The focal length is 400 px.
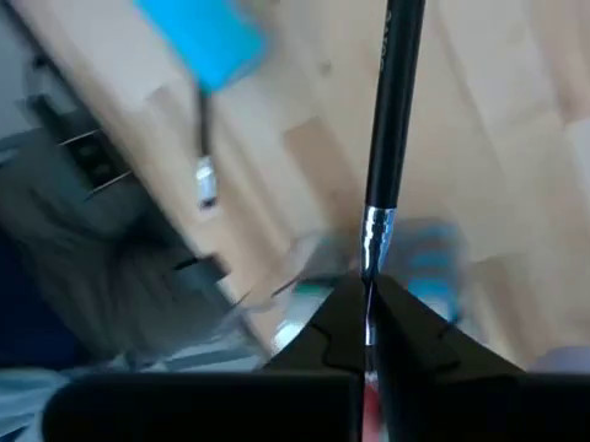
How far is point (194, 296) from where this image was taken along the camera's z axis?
815 mm

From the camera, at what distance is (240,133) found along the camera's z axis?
312mm

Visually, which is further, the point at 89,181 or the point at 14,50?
the point at 14,50

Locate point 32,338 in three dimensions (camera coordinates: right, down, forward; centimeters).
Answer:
(-50.5, 22.7, 80.9)

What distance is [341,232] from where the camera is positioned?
1.067 feet

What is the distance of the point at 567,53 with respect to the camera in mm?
212

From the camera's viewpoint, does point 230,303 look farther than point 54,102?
Yes

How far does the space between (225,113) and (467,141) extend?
0.582 ft

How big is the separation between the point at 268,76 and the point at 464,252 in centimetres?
19.4

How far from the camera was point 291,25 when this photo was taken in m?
0.259

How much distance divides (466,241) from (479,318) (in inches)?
3.03

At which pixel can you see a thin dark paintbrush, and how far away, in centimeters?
(391, 117), 8.5 centimeters

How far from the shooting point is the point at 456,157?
263 mm

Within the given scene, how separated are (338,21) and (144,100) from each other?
0.558 feet

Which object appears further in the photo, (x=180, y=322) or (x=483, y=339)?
(x=180, y=322)

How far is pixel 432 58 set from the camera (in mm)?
239

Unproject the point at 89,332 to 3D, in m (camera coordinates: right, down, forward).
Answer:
(-0.421, 0.230, 0.853)

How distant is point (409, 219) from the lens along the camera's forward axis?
29.7cm
